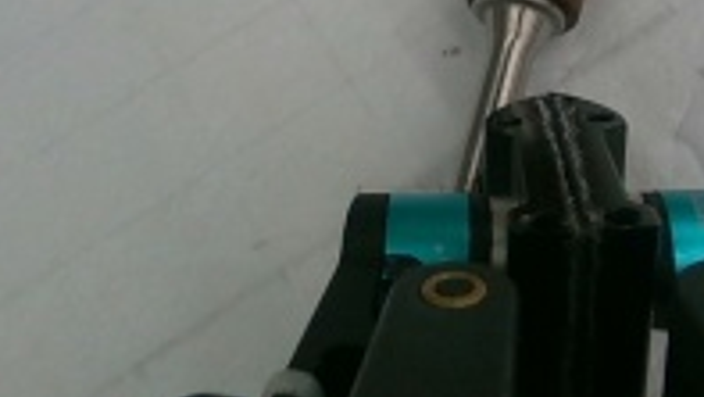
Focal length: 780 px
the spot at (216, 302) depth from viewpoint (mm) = 118
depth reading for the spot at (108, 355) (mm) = 120
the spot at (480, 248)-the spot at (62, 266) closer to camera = spot at (480, 248)
